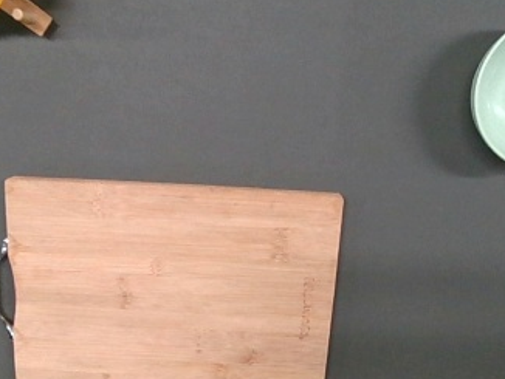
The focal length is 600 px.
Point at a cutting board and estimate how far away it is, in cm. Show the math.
Position in the image: (164, 294)
Edges: (15, 286), (332, 303)
Span in pixels = √((332 - 15)² + (303 - 286)²) = 317 px
True span ≈ 32.5 cm
Depth = focal length × true span / span in pixels = 600 × 32.5 / 317 = 61.5 cm
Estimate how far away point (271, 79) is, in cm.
56.7
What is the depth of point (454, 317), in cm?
62.6
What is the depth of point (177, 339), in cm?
62.7
